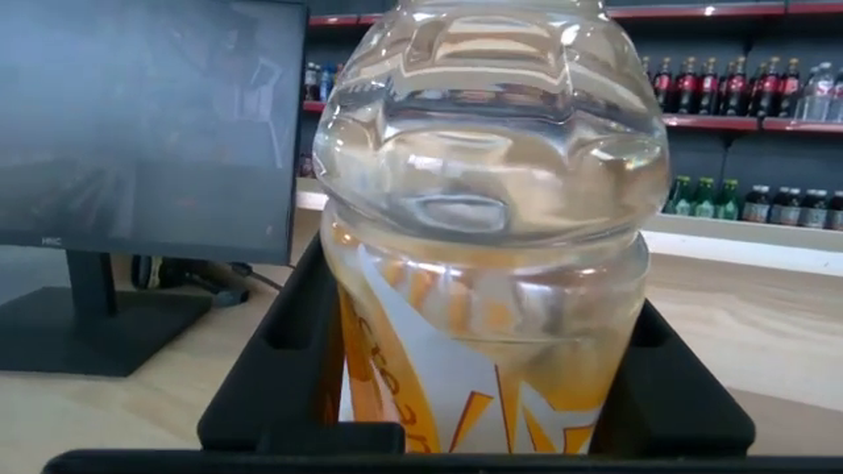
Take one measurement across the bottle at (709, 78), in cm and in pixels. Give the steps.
Physical size ≈ 19.7 cm
Edge pixels: (707, 113), (711, 58)
Size in the image = √((711 - 707)² + (113 - 58)²) = 55 px
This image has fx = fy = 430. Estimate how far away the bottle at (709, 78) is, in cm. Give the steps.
Depth = focal length × physical size / size in the image = 430 × 19.7 / 55 = 154.0 cm
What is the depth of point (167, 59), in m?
0.447
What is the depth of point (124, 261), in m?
0.604
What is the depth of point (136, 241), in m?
0.455
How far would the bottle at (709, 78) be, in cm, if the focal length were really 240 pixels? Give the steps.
Depth = focal length × physical size / size in the image = 240 × 19.7 / 55 = 86.0 cm
